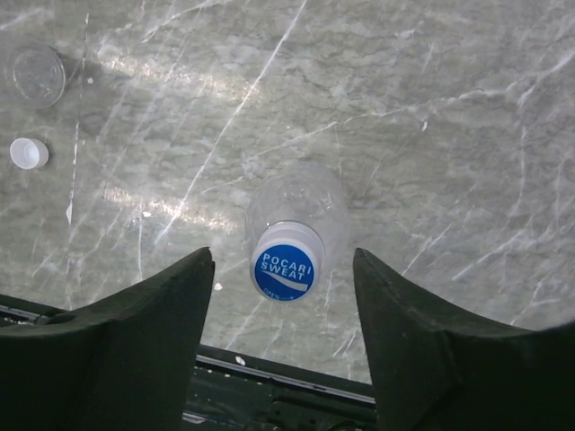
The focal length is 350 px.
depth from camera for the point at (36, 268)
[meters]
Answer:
It's about 0.393m away.
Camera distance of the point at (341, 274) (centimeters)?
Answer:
Roughly 36.6cm.
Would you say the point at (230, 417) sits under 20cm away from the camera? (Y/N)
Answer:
N
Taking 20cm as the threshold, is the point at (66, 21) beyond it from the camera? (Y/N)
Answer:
Y
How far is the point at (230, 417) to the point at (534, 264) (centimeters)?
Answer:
It comes to 36.8cm.
